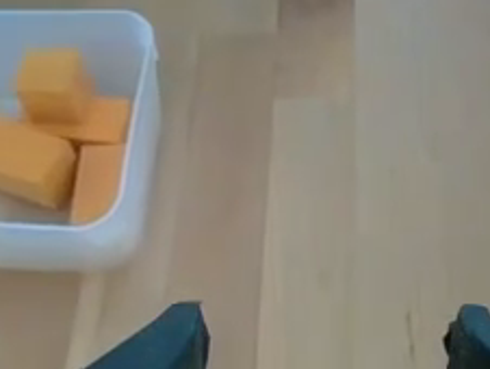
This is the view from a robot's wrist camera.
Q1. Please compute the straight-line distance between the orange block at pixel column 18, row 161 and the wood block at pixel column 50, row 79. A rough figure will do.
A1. 2 in

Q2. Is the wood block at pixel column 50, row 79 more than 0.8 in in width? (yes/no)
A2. Yes

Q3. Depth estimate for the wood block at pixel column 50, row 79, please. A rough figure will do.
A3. 15 in

